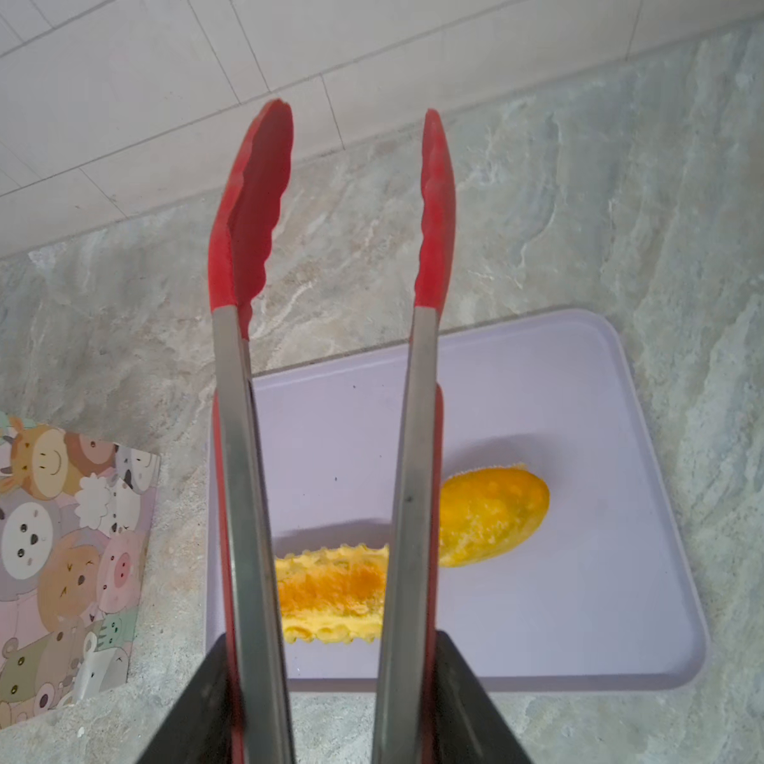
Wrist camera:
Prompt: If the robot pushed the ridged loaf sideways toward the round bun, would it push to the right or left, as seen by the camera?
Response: right

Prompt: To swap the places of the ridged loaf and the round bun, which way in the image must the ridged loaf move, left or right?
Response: right

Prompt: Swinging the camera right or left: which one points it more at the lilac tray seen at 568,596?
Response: right

